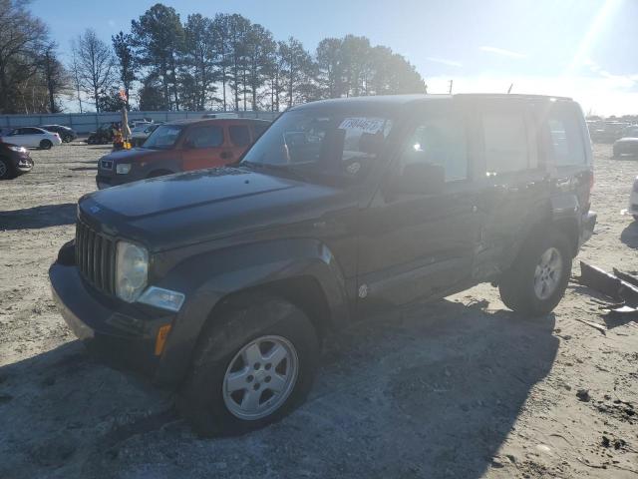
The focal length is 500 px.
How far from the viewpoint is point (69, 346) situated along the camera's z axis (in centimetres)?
402

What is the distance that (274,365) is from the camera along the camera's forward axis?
3.01m

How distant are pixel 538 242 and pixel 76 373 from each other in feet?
13.1

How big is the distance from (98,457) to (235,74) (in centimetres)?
7296

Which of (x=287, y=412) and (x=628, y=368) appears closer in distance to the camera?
(x=287, y=412)

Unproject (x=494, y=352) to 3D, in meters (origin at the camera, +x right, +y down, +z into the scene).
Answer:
(1.45, 0.93, 4.13)

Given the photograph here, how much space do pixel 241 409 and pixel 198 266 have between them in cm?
95

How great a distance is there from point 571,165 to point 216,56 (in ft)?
234

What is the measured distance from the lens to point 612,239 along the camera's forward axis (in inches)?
321

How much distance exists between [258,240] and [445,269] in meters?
1.67

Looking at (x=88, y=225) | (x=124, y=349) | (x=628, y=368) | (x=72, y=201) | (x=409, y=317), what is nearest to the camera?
(x=124, y=349)

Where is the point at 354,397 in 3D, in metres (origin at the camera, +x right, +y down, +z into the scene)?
(0.24, 1.08, 3.42)

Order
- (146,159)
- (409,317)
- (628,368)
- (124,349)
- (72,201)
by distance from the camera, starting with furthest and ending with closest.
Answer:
1. (72,201)
2. (146,159)
3. (409,317)
4. (628,368)
5. (124,349)

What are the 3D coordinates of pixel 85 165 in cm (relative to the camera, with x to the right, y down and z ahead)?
(-949, -302, 2033)

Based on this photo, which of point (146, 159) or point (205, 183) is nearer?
point (205, 183)

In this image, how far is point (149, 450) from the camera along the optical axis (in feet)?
9.29

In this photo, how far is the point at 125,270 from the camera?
2.70 metres

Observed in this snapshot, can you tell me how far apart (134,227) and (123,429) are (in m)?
1.28

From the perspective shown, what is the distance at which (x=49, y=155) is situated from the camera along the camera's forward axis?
85.5ft

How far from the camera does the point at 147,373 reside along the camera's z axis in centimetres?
258

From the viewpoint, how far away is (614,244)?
777 cm

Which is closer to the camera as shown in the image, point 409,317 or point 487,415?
point 487,415

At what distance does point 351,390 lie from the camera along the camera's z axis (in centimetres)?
351
